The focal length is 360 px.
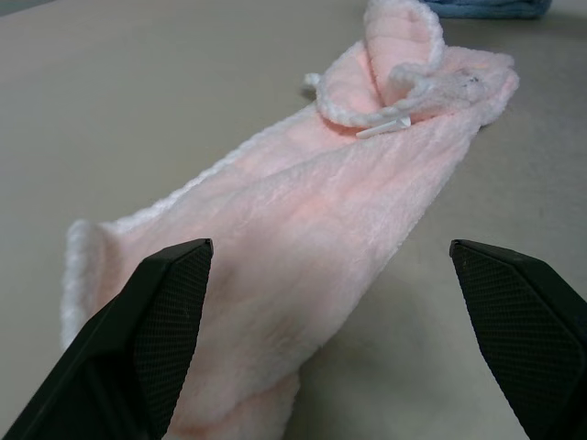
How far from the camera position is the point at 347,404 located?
5.15 inches

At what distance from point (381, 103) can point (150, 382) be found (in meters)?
0.209

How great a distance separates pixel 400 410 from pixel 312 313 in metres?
0.047

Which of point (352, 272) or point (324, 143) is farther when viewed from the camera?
point (324, 143)

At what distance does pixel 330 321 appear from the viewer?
0.139 meters

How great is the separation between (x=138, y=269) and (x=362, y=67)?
0.222 metres

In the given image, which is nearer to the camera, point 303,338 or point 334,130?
point 303,338

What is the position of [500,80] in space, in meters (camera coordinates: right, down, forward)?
(0.131, -0.090, 0.228)

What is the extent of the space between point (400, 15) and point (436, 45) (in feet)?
0.119

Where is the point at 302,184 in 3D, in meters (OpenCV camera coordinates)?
(0.004, -0.018, 0.173)

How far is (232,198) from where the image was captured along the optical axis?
0.171 m

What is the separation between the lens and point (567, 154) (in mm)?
221

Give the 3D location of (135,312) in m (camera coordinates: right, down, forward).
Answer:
(-0.028, 0.016, 0.064)

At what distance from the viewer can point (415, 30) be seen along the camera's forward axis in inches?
9.17

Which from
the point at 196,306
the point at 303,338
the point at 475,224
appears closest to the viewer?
the point at 196,306

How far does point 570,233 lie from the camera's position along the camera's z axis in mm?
186

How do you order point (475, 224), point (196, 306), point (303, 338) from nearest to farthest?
point (196, 306) → point (303, 338) → point (475, 224)

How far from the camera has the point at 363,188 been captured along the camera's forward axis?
176 mm

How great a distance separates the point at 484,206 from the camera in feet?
0.644

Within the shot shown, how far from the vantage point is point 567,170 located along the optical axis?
21.3 cm

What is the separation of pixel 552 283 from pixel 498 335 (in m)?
0.018

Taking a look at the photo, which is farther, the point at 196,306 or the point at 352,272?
the point at 352,272

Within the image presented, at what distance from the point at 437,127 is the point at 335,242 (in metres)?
0.090
